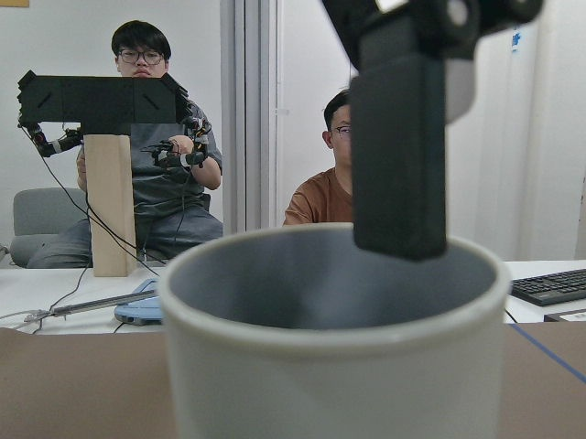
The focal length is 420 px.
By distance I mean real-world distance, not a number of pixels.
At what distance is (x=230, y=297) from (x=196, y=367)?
49mm

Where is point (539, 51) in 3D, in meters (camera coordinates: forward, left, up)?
(2.139, -1.245, 0.845)

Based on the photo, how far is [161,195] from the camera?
1.559 m

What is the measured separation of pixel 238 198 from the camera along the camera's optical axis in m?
0.556

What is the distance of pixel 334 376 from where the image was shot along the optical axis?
75 millimetres

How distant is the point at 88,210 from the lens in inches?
47.61

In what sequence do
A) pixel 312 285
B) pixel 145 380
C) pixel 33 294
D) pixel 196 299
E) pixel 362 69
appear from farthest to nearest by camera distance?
pixel 33 294, pixel 145 380, pixel 362 69, pixel 312 285, pixel 196 299

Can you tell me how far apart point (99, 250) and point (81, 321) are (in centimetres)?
33.4

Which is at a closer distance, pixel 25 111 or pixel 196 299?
pixel 196 299

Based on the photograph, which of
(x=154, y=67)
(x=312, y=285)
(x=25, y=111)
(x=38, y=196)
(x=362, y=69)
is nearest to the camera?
(x=312, y=285)

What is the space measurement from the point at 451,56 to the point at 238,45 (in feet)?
1.339

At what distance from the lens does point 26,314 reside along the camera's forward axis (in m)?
0.918

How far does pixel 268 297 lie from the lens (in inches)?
5.55

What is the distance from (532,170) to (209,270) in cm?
253.9

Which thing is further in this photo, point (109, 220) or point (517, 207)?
point (517, 207)

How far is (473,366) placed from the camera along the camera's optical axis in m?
0.089

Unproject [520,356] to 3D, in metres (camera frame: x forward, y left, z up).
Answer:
(0.552, -0.296, -0.181)

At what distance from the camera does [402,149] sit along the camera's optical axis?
15.1cm

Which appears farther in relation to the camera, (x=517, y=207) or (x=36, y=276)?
(x=517, y=207)

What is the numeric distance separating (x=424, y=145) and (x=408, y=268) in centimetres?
4.3

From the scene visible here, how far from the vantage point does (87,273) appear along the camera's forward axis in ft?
4.038

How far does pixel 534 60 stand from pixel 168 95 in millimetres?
1976

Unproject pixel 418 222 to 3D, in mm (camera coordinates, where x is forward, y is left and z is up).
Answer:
(147, -43, -2)
